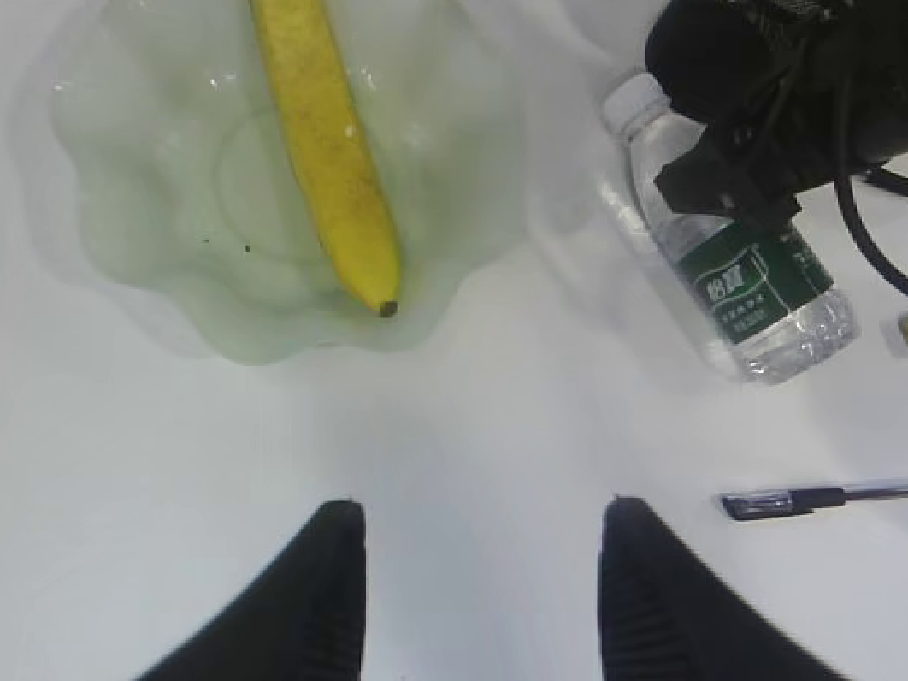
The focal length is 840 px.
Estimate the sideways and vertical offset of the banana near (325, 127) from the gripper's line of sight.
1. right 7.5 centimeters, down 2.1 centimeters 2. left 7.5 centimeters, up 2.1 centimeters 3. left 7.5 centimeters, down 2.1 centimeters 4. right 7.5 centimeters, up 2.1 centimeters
2

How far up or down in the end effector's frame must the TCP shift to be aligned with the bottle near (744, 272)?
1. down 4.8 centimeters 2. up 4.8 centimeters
1

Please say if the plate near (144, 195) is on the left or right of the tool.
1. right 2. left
2

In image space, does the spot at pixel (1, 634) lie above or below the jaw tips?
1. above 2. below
2

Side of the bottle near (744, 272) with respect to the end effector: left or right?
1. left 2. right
2

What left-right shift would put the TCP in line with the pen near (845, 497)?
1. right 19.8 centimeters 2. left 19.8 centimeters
1

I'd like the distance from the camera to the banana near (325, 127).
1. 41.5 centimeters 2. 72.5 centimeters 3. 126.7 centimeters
1

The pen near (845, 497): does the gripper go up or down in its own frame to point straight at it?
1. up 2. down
2

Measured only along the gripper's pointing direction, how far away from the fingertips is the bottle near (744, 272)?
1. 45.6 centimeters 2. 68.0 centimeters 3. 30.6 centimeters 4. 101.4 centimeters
3

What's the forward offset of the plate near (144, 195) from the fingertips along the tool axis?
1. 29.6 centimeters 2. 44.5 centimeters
1

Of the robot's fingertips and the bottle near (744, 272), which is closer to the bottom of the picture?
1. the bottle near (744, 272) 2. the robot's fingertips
2

